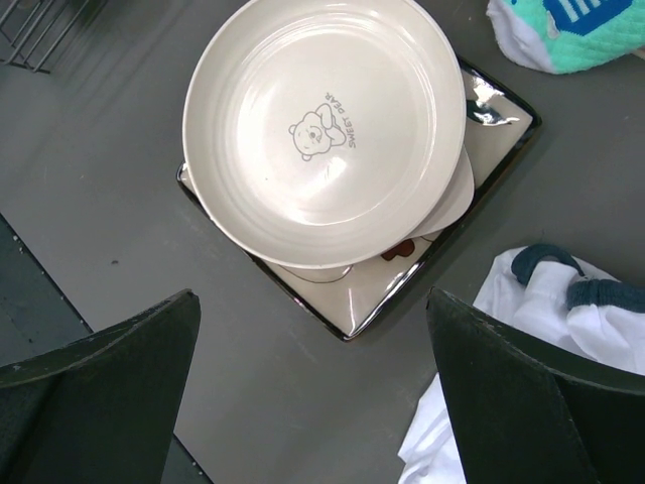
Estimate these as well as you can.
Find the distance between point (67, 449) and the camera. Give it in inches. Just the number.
2.8
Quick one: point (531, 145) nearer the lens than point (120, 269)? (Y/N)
Y
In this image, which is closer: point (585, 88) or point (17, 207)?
point (585, 88)
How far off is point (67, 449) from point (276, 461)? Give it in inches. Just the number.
11.4
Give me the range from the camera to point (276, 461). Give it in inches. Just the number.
12.7
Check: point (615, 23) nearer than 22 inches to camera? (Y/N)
Y
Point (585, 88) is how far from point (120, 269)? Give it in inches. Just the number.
16.3
